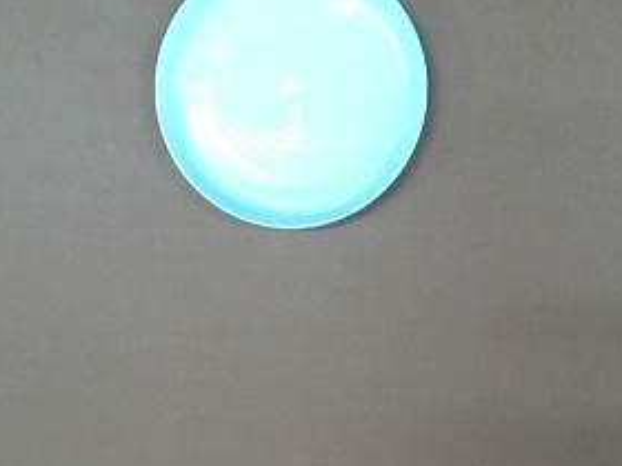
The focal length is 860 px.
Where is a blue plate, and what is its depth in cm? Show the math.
Pixel: (289, 78)
Edge pixels: (156, 88), (427, 88)
Span in pixels = 427 - 156 = 271 px
Physical span ≈ 18.5 cm
Depth = focal length * physical span / span in pixels = 860 * 18.5 / 271 = 58.7 cm
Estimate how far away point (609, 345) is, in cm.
61.5
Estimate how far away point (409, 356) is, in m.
0.623
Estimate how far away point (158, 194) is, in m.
0.614
